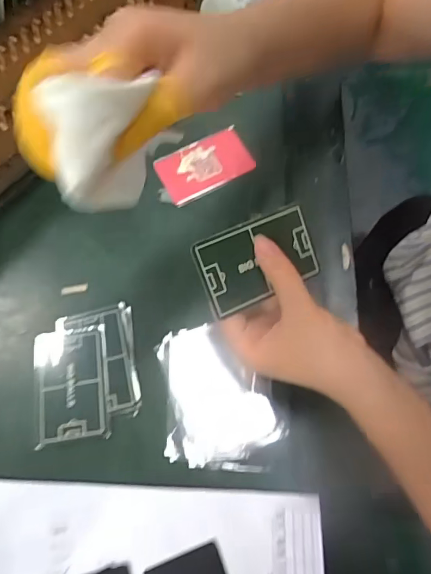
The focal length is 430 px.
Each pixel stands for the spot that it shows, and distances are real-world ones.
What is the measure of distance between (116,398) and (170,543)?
0.107 meters

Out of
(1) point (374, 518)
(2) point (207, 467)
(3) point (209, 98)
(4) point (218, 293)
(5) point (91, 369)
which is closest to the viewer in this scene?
(3) point (209, 98)

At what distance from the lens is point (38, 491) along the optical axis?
0.312 meters

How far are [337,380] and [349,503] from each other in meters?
0.897

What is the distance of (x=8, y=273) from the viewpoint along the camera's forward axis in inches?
14.69

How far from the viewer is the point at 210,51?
21.2cm

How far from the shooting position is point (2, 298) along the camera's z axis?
0.367 m

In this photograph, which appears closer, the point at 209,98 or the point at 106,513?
the point at 209,98

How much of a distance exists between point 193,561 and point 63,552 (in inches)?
3.58

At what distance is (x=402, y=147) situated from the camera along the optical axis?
1.341 m

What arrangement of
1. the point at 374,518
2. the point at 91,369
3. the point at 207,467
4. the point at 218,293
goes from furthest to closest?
the point at 374,518
the point at 91,369
the point at 207,467
the point at 218,293

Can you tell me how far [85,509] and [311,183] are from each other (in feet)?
1.106

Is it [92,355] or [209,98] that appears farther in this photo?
[92,355]

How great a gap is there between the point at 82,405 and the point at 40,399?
35mm

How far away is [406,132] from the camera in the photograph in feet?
4.383

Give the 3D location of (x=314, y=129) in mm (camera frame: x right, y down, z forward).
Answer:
(104, -165, 450)

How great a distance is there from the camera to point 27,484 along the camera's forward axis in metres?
0.314

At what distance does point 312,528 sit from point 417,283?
0.684 feet

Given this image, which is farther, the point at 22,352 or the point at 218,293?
the point at 22,352

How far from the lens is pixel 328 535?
101.2 cm

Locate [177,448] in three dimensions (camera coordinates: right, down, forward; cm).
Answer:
(-2.8, 11.8, 31.2)

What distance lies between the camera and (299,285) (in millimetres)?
278

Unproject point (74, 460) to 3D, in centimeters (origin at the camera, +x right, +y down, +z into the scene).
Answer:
(-10.4, 12.8, 31.7)
